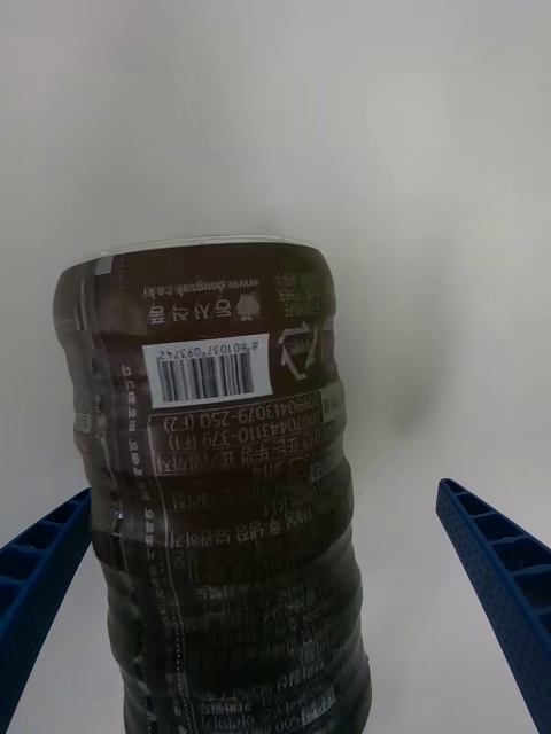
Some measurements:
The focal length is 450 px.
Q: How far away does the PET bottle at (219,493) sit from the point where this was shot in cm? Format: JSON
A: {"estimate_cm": 8.9}
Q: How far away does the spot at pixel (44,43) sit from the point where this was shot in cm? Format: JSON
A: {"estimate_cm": 14.1}
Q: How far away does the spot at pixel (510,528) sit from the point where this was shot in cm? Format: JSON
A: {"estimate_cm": 11.4}
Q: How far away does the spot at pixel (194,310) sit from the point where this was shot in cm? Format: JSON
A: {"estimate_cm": 8.4}
